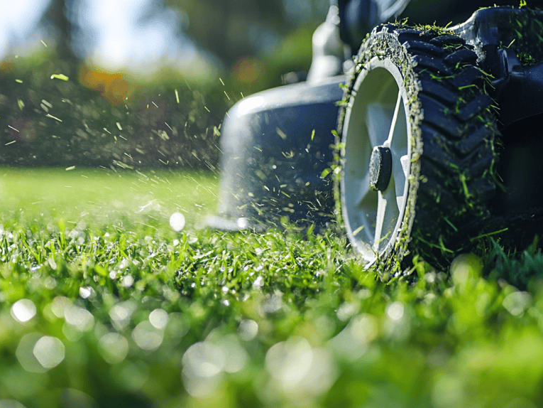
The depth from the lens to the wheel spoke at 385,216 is 75.4 cm.
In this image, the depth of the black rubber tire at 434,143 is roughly 63.0 cm.
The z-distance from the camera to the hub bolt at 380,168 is 73.1 cm.
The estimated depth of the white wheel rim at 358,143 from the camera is 82.7 cm.
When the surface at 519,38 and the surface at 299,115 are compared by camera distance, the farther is the surface at 299,115.
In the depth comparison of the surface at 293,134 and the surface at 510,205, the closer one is the surface at 510,205.
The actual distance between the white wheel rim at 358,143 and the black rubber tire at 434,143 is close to 19.9 cm.
